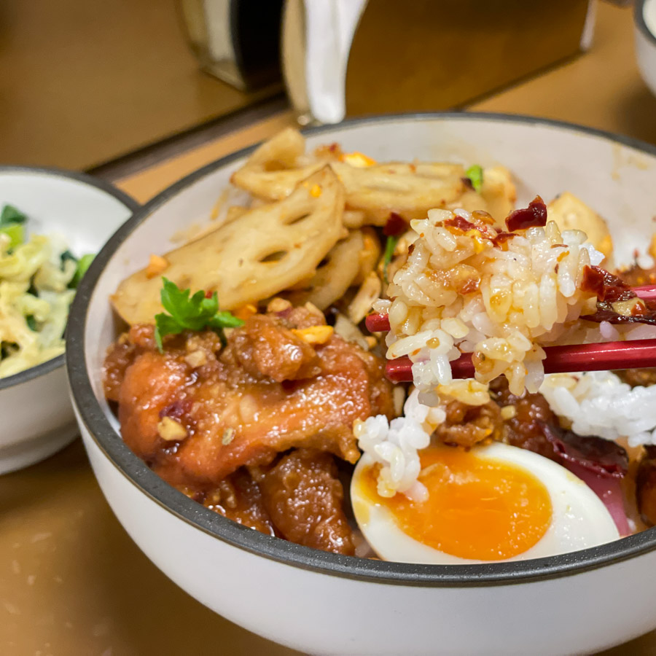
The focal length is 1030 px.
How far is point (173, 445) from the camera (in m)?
0.230
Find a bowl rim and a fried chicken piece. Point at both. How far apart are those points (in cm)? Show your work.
Bowl rim: at (440, 574), depth ≈ 18.2 cm
Fried chicken piece: at (241, 398), depth ≈ 23.5 cm
Gap in the image plane ≈ 5.3 cm
Depth gap = 23.5 - 18.2 = 5.3 cm
Distance = √(gap in the image plane² + depth gap²) = √(5.3² + 5.3²) = 7.5 cm
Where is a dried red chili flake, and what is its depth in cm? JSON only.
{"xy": [643, 309], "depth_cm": 18.5}
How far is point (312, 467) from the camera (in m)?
0.235
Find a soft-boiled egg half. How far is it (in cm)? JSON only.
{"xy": [481, 508], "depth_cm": 22.8}
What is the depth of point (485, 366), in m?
0.182
